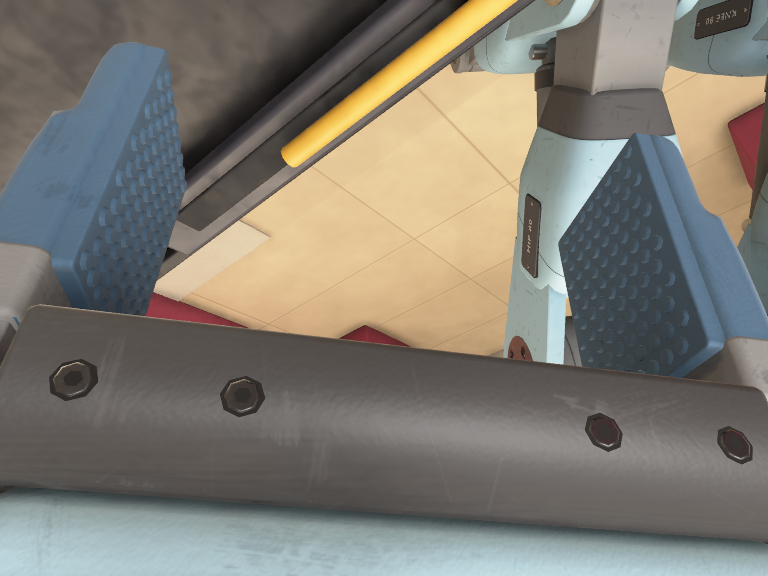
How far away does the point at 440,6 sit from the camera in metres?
0.327

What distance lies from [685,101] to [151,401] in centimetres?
146.1

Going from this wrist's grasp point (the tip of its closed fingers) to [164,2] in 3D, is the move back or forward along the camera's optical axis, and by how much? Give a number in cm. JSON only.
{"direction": "forward", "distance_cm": 21.2}

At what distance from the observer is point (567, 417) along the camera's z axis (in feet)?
0.226

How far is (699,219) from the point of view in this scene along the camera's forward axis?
0.105 meters

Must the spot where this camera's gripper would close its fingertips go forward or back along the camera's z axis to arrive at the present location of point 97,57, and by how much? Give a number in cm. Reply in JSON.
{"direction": "forward", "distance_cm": 23.6}

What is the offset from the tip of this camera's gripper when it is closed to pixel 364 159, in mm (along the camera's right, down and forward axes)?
(-47, -265, 1161)

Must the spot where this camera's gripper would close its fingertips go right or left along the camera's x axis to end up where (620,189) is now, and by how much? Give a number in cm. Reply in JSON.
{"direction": "right", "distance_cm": 4.8}

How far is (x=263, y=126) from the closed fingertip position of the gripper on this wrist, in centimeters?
28.6

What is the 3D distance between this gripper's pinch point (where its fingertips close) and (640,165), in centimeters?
5.2

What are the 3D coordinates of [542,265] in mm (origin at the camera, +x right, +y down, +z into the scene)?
(163, -23, 581)

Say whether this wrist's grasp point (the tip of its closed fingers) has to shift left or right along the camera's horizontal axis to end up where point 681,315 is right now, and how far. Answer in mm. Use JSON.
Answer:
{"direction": "right", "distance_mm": 48}

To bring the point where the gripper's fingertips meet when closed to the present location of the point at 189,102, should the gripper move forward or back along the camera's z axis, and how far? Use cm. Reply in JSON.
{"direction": "forward", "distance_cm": 27.3}

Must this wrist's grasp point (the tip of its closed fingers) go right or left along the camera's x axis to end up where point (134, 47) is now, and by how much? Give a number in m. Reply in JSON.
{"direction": "left", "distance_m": 0.048}

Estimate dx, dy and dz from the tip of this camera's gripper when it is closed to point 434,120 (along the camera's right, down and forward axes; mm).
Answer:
(107, -333, 1092)

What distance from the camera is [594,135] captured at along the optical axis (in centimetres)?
51.4

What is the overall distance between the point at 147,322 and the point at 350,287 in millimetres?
1664

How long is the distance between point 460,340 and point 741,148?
111.3 centimetres

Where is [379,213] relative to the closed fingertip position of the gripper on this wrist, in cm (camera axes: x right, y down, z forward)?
(-1.4, -16.3, 132.7)

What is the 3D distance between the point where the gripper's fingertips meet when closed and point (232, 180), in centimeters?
31.9
